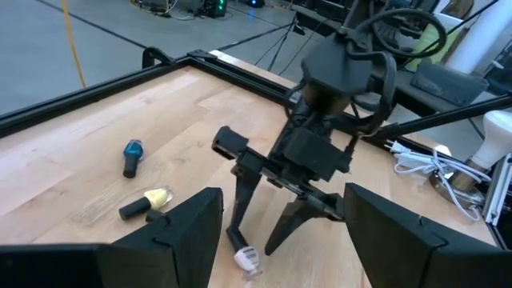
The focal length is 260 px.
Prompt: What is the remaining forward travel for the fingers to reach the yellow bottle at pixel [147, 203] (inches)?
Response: 6.4

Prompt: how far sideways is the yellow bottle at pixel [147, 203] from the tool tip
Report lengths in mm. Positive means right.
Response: -139

